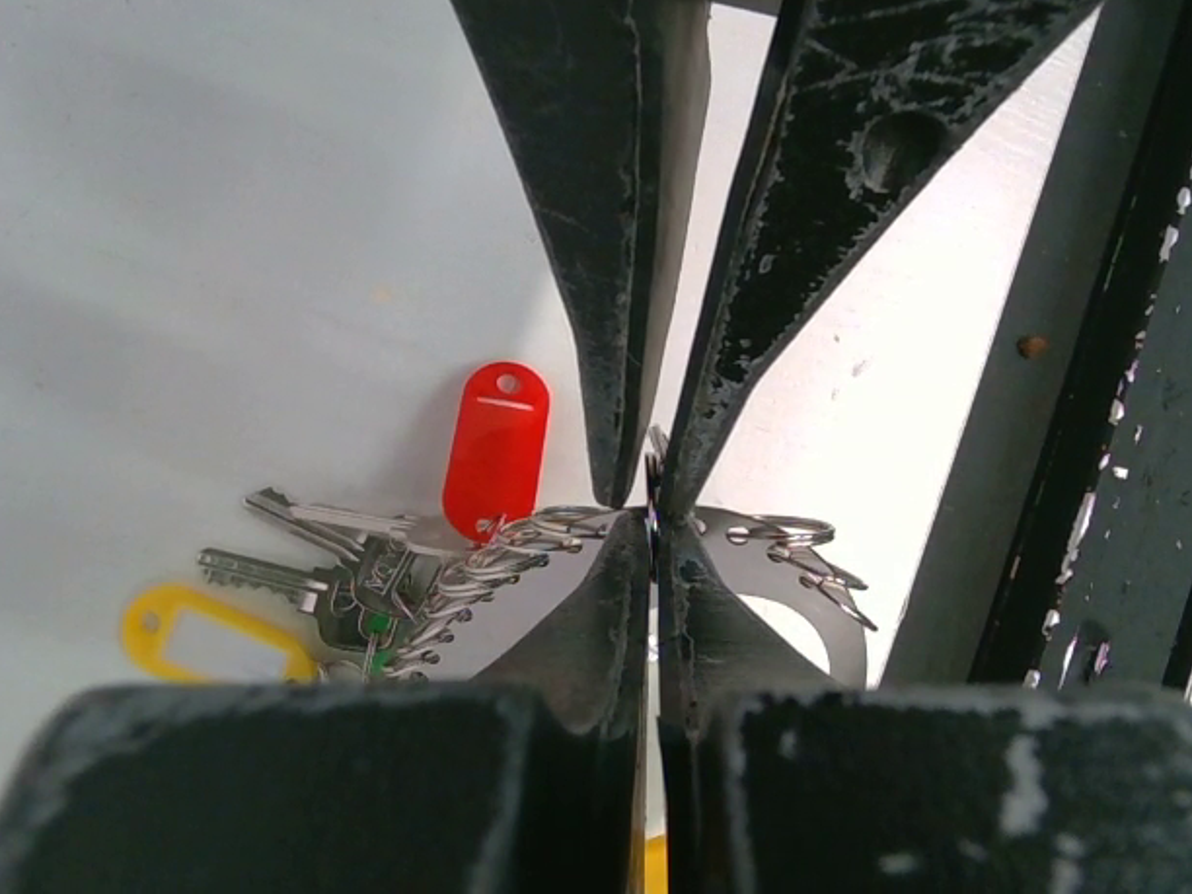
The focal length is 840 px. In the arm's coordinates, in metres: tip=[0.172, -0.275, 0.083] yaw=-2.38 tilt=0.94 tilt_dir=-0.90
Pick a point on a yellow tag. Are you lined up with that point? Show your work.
Yellow tag: pixel (193, 639)
Where the gripper would land if lowered straight down: (625, 512)
Error right in the image ~ -0.110 m
Error up in the image ~ -0.031 m
Image right, in the arm's axes = (cos(yaw), sin(yaw)) = (cos(-2.38), sin(-2.38)) = (-0.724, -0.690)
Image up, in the arm's axes = (-sin(yaw), cos(yaw)) = (0.690, -0.724)
Move = error right * image right + error up * image up = -0.110 * (-0.724, -0.690) + (-0.031) * (0.690, -0.724) = (0.058, 0.098) m
Target = tip + move = (0.172, -0.275) + (0.058, 0.098) = (0.230, -0.177) m
Length of the move = sqrt(0.058**2 + 0.098**2) = 0.114 m
Lined up (within 0.02 m)? 0.114 >= 0.02, so no
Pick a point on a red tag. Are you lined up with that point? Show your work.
Red tag: pixel (491, 485)
Where the gripper would land if lowered straight down: (625, 512)
Error right in the image ~ -0.035 m
Error up in the image ~ 0.007 m
Image right, in the arm's axes = (cos(yaw), sin(yaw)) = (cos(-2.38), sin(-2.38)) = (-0.724, -0.690)
Image up, in the arm's axes = (-sin(yaw), cos(yaw)) = (0.690, -0.724)
Move = error right * image right + error up * image up = -0.035 * (-0.724, -0.690) + 0.007 * (0.690, -0.724) = (0.030, 0.019) m
Target = tip + move = (0.172, -0.275) + (0.030, 0.019) = (0.202, -0.256) m
Length of the move = sqrt(0.030**2 + 0.019**2) = 0.036 m
Lined up (within 0.02 m)? 0.036 >= 0.02, so no
